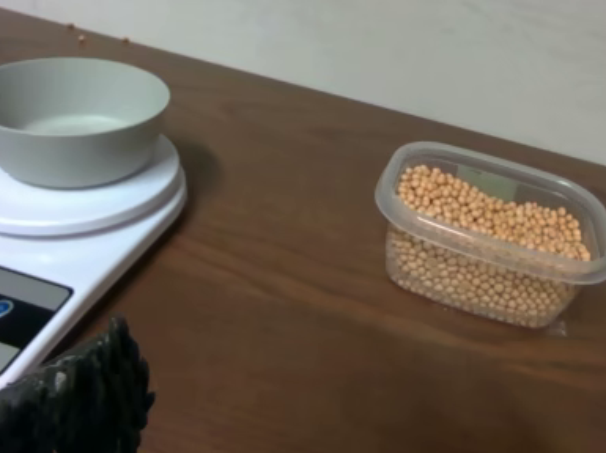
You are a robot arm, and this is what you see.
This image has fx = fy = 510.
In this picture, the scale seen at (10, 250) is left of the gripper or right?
left

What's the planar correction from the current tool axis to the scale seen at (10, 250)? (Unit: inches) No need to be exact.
8 left / 3 down

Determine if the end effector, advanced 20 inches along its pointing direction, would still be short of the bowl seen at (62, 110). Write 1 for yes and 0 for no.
0

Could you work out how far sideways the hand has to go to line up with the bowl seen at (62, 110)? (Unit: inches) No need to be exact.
9 left

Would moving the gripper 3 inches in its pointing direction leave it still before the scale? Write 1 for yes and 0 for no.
1

